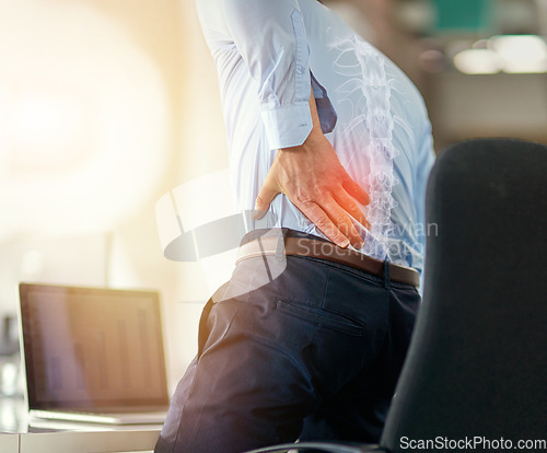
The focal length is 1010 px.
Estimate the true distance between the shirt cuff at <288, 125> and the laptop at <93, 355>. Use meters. 0.97 metres
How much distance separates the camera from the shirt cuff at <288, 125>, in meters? 1.66 metres
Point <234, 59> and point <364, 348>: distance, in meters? 0.56 metres
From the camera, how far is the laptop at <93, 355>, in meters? 2.38 metres
